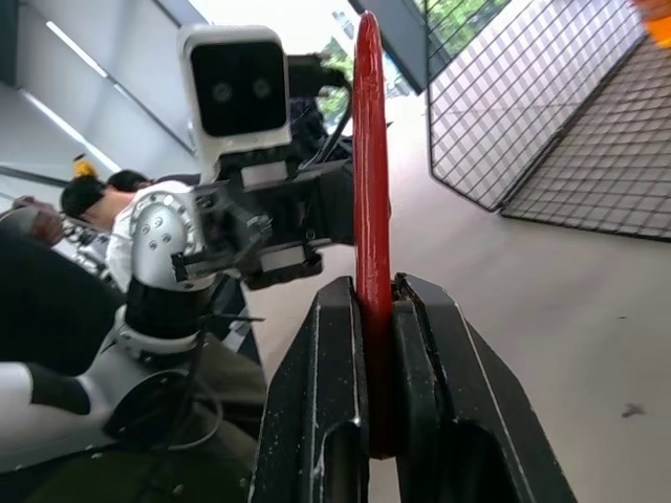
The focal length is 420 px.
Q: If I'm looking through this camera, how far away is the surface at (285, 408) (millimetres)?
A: 62
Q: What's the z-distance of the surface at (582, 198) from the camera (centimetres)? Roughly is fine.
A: 29
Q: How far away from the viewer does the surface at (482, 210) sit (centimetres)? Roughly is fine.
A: 36
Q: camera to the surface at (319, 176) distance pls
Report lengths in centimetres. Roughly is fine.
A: 19
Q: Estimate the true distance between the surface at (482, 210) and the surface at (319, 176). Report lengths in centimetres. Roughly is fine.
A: 22
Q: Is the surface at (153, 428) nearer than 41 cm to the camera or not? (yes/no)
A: yes
